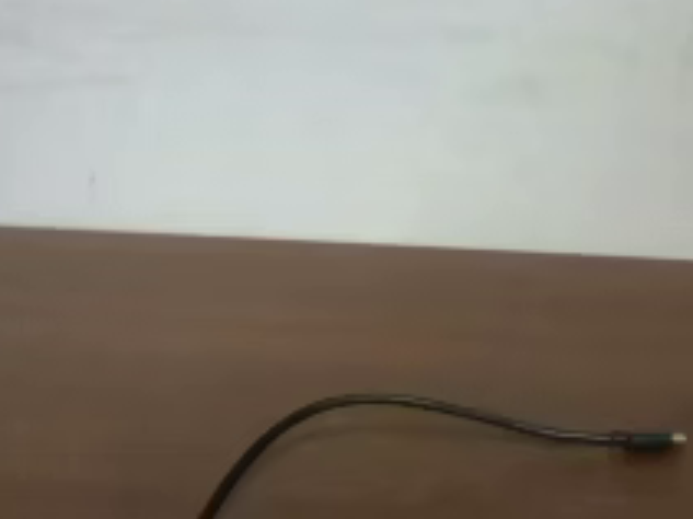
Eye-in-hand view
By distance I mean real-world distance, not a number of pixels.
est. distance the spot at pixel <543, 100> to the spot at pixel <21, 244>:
13.0 in
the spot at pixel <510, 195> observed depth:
24.7 in
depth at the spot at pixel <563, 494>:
16.2 in
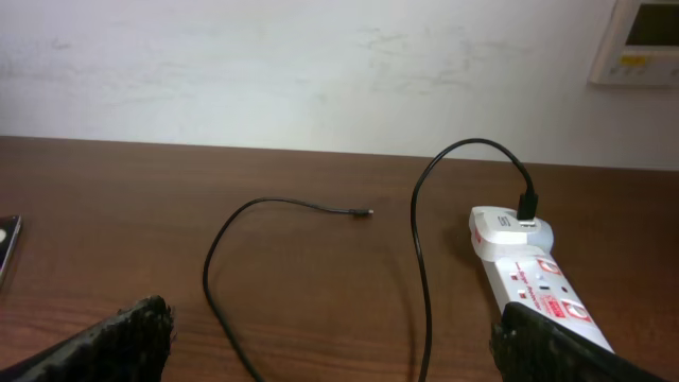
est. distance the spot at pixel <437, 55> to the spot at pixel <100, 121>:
24.7 in
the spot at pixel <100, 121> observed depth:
25.7 in
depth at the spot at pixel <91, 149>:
25.2 in
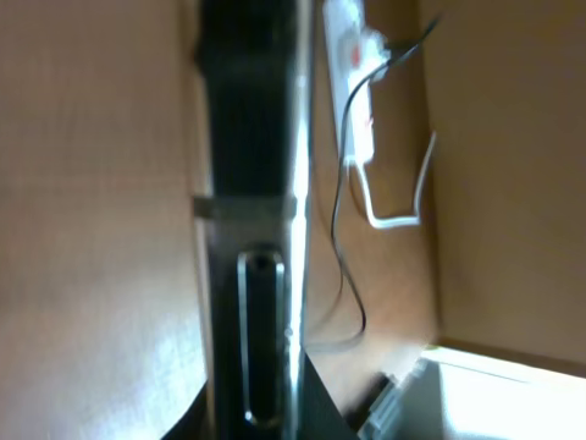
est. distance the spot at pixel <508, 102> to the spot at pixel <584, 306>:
15.3 in
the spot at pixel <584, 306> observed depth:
28.2 in
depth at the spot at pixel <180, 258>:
11.7 in
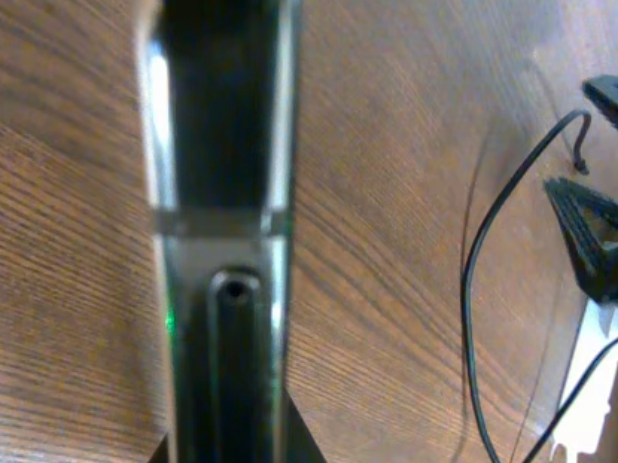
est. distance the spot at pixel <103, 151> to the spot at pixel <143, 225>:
1.0 in
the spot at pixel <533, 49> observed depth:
13.8 in
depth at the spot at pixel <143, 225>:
5.6 in
